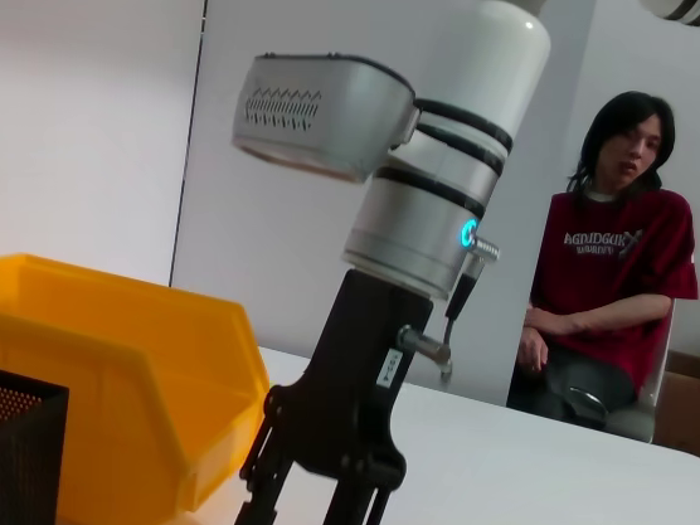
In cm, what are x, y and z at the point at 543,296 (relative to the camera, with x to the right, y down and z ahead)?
(59.1, 10.5, 238.1)

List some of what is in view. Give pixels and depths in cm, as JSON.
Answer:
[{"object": "seated person", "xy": [607, 273], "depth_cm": 227.1}]

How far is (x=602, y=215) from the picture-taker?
225.8 cm

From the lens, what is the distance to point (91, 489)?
1.449 ft

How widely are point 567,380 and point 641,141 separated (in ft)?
2.178

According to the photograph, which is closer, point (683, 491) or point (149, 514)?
point (149, 514)

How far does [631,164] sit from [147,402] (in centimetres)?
194.4

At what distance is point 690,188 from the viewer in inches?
107.12

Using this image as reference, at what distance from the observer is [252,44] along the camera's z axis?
83.3 cm

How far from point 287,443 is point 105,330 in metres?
0.241

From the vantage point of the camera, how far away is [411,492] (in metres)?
0.578

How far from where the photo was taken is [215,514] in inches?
19.50

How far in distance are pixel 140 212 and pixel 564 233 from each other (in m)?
1.766

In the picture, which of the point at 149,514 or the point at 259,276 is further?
the point at 259,276

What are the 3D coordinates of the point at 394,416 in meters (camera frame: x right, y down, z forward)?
(0.043, 0.147, 0.732)

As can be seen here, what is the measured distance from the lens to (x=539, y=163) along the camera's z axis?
81.9cm

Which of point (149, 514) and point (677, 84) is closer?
point (149, 514)

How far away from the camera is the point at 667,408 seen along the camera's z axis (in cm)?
260.0
